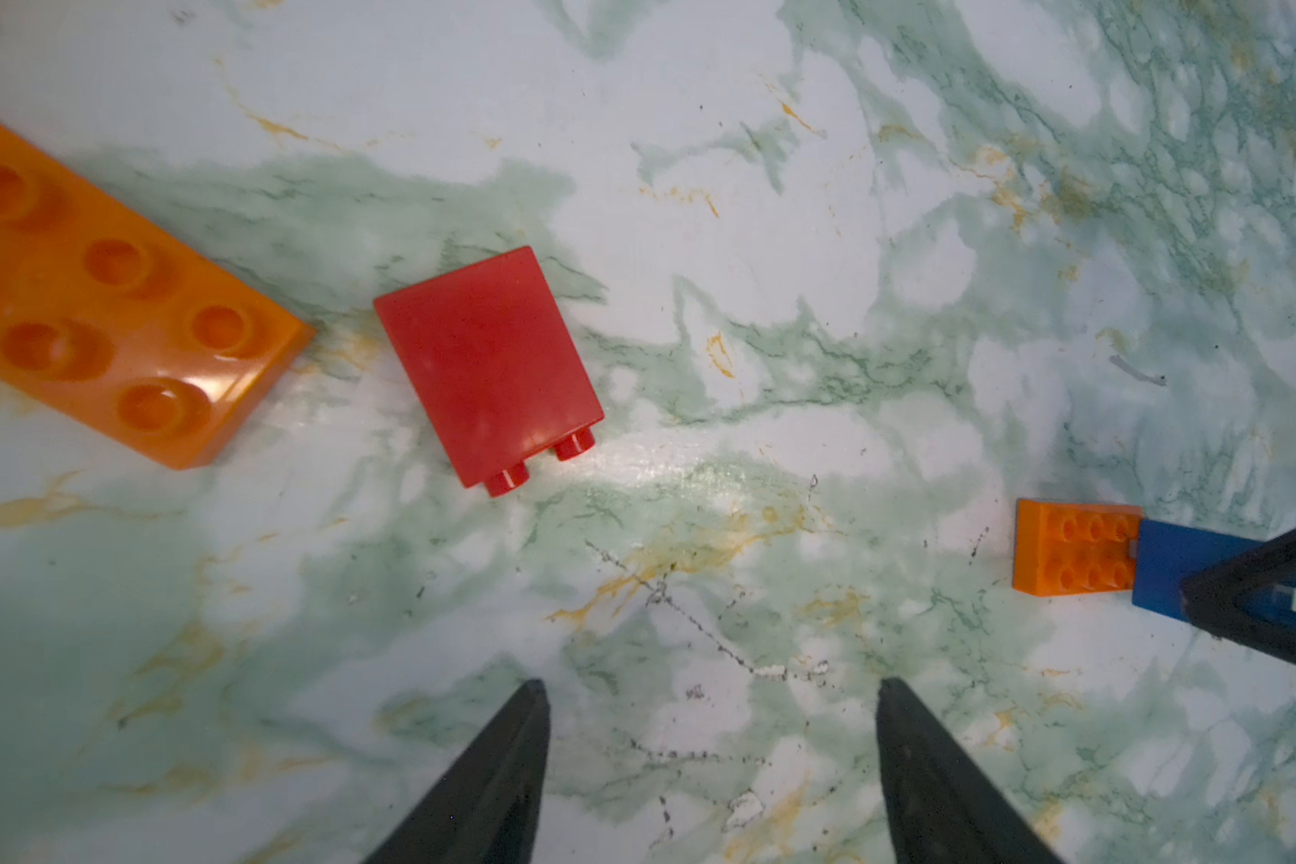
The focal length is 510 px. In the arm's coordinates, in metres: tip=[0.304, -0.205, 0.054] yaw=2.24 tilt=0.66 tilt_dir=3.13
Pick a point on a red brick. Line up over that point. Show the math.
Red brick: pixel (489, 366)
Spot straight below the gripper: (631, 629)
Gap right in the image ≈ -0.035 m
Gap up in the image ≈ 0.061 m
Image right, in the arm's axes = (cos(yaw), sin(yaw)) = (cos(2.24), sin(2.24)) = (-0.620, 0.784)
Image up, in the arm's axes = (-sin(yaw), cos(yaw)) = (-0.784, -0.620)
Move = gap right · image right + gap up · image up = -0.035 · (-0.620, 0.784) + 0.061 · (-0.784, -0.620) = (-0.026, -0.065) m
New position = tip + move = (0.304, -0.205) + (-0.026, -0.065) = (0.278, -0.270) m
Distance to move = √((-0.026)² + (-0.065)²) = 0.070 m
Lined up already (within 0.02 m)? 0.070 ≥ 0.02, so no
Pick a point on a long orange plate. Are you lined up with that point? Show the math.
Long orange plate: pixel (96, 305)
Spot straight below the gripper: (631, 629)
Gap right in the image ≈ -0.095 m
Gap up in the image ≈ 0.068 m
Image right, in the arm's axes = (cos(yaw), sin(yaw)) = (cos(2.24), sin(2.24)) = (-0.620, 0.784)
Image up, in the arm's axes = (-sin(yaw), cos(yaw)) = (-0.784, -0.620)
Move = gap right · image right + gap up · image up = -0.095 · (-0.620, 0.784) + 0.068 · (-0.784, -0.620) = (0.006, -0.117) m
New position = tip + move = (0.304, -0.205) + (0.006, -0.117) = (0.310, -0.322) m
Distance to move = √(0.006² + (-0.117)²) = 0.117 m
Lined up (within 0.02 m)? 0.117 ≥ 0.02, so no
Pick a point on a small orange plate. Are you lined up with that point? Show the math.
Small orange plate: pixel (1073, 546)
Spot straight below the gripper: (631, 629)
Gap right in the image ≈ 0.165 m
Gap up in the image ≈ 0.009 m
Image right, in the arm's axes = (cos(yaw), sin(yaw)) = (cos(2.24), sin(2.24)) = (-0.620, 0.784)
Image up, in the arm's axes = (-sin(yaw), cos(yaw)) = (-0.784, -0.620)
Move = gap right · image right + gap up · image up = 0.165 · (-0.620, 0.784) + 0.009 · (-0.784, -0.620) = (-0.109, 0.124) m
New position = tip + move = (0.304, -0.205) + (-0.109, 0.124) = (0.195, -0.081) m
Distance to move = √((-0.109)² + 0.124²) = 0.165 m
Lined up (within 0.02 m)? 0.165 ≥ 0.02, so no
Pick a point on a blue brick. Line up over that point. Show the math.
Blue brick: pixel (1184, 569)
Spot straight below the gripper: (631, 629)
Gap right in the image ≈ 0.197 m
Gap up in the image ≈ 0.001 m
Image right, in the arm's axes = (cos(yaw), sin(yaw)) = (cos(2.24), sin(2.24)) = (-0.620, 0.784)
Image up, in the arm's axes = (-sin(yaw), cos(yaw)) = (-0.784, -0.620)
Move = gap right · image right + gap up · image up = 0.197 · (-0.620, 0.784) + 0.001 · (-0.784, -0.620) = (-0.123, 0.154) m
New position = tip + move = (0.304, -0.205) + (-0.123, 0.154) = (0.181, -0.051) m
Distance to move = √((-0.123)² + 0.154²) = 0.197 m
Lined up already (within 0.02 m)? 0.197 ≥ 0.02, so no
